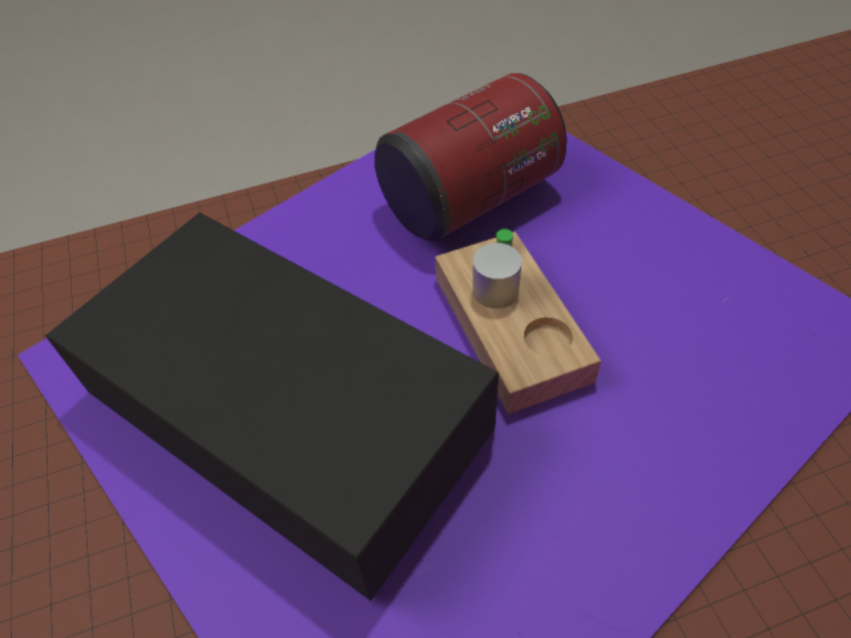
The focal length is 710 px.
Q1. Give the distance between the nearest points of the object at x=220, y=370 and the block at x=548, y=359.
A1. 0.012 metres

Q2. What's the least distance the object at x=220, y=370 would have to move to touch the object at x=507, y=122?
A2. 0.085 metres

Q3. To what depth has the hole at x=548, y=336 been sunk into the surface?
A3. 0.007 metres

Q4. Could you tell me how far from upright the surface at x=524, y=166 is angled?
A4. 10°

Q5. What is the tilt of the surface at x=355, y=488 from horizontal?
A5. 0°

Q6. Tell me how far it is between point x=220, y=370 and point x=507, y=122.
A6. 0.230 metres

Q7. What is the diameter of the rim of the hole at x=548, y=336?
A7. 0.027 metres

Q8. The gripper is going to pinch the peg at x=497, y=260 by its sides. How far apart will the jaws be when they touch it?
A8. 0.027 metres

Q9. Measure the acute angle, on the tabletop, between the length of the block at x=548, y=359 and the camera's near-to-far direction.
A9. 18°

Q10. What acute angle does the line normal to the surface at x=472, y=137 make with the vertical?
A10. 29°

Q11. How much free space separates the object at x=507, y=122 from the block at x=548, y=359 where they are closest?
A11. 0.014 metres

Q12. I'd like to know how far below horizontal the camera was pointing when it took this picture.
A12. 52°

